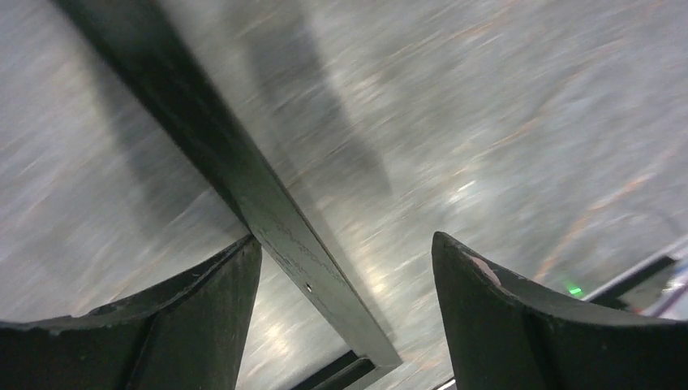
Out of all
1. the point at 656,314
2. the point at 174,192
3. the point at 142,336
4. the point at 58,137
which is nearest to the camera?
the point at 142,336

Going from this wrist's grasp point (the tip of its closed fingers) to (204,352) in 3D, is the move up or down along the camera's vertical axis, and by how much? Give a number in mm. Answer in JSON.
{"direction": "down", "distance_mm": 22}

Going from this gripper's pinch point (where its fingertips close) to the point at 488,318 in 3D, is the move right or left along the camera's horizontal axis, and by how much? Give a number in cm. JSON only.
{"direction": "right", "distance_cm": 3.7}

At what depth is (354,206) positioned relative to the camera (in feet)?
0.537

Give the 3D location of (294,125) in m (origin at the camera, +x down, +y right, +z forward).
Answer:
(-0.027, -0.021, 0.132)

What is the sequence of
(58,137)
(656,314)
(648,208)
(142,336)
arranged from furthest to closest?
(656,314)
(648,208)
(58,137)
(142,336)

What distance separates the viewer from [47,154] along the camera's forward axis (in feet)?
0.348

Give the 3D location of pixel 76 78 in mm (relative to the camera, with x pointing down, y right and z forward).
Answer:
(-34, -78, 100)

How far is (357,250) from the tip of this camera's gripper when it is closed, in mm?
31

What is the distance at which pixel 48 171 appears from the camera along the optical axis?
0.108 metres

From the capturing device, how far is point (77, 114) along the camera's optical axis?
0.104 meters

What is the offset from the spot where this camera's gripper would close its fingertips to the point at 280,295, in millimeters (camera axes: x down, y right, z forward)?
(30, -32, 24)

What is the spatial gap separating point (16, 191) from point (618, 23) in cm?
25.9

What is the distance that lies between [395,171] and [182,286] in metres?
0.104

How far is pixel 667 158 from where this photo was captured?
10.15 inches

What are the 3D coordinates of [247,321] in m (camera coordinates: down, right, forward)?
(0.045, -0.037, 0.127)

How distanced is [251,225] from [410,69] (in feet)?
0.296

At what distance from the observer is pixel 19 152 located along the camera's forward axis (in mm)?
103

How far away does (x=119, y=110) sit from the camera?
10.8 cm

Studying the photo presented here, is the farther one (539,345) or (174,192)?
(174,192)

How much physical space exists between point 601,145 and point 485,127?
0.101 meters

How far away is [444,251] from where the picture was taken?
0.416ft

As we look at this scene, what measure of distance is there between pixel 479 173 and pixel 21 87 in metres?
0.183

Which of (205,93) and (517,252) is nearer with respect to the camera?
(205,93)

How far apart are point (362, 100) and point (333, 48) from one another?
0.075 ft

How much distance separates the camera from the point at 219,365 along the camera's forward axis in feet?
0.325

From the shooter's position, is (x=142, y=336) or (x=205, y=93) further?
(x=205, y=93)
